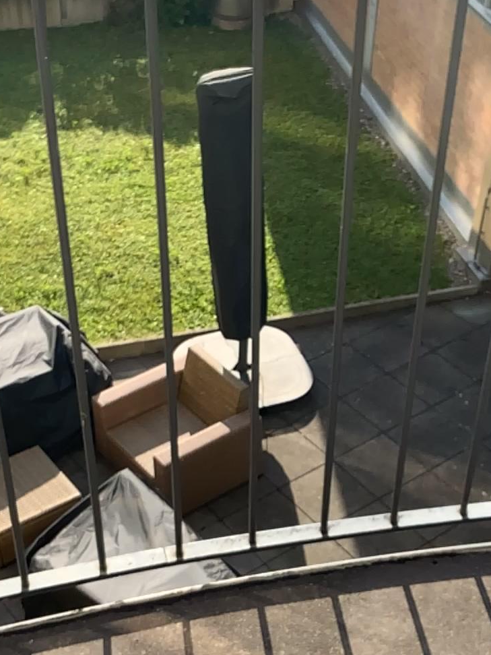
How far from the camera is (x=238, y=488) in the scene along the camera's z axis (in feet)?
5.81

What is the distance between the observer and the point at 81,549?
5.81 feet

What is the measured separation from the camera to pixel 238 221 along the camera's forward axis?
1.47 m

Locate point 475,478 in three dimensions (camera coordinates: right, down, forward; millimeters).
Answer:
(381, 250, 1769)

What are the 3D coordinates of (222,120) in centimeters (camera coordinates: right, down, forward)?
(-3, -26, 139)

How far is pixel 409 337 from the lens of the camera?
5.55 feet

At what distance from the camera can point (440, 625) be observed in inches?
68.4

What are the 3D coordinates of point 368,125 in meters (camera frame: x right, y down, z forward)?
(0.16, -0.26, 1.42)

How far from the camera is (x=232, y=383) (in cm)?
162

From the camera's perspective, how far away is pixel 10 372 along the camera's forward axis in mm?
1511

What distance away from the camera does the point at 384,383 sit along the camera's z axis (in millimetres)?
1703

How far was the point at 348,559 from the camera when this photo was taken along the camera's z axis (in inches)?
72.0
